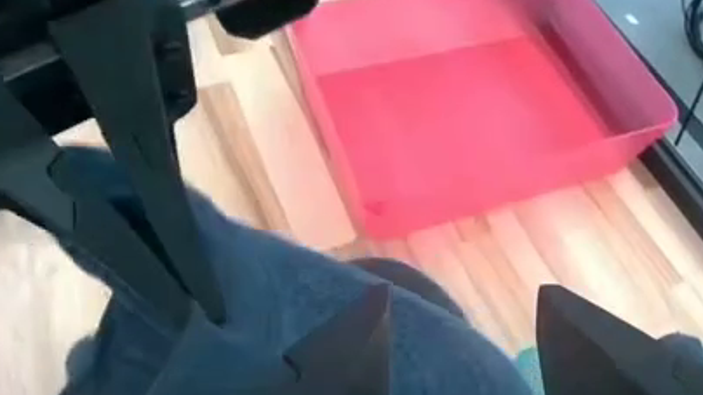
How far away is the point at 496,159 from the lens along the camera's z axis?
456mm

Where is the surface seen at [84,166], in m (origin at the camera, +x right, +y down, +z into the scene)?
(-0.060, -0.007, 0.136)

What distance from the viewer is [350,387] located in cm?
6.6

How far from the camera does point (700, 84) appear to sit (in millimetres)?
1759

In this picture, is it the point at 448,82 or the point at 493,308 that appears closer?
the point at 493,308

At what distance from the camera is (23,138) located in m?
0.131

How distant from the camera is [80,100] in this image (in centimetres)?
16.1

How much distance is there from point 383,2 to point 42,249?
31.0 cm

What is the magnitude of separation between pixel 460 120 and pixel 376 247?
0.146 m

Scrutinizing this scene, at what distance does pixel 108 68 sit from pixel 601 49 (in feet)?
1.417

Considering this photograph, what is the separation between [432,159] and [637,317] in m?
0.195

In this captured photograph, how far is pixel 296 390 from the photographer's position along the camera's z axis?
65 mm

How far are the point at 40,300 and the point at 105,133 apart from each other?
288mm

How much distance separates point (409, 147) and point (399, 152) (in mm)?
10

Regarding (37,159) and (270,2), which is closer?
(37,159)

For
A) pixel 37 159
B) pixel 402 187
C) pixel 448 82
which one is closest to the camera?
pixel 37 159

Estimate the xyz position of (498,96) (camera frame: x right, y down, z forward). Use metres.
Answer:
(0.132, -0.090, 0.493)

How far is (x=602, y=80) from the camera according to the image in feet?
1.537

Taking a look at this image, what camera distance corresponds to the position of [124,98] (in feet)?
0.450

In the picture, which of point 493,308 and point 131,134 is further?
point 493,308

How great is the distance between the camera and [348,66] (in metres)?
0.502

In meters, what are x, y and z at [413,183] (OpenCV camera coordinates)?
(0.050, -0.011, 0.441)

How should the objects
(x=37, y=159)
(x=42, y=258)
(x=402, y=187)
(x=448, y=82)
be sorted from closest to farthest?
(x=37, y=159), (x=42, y=258), (x=402, y=187), (x=448, y=82)
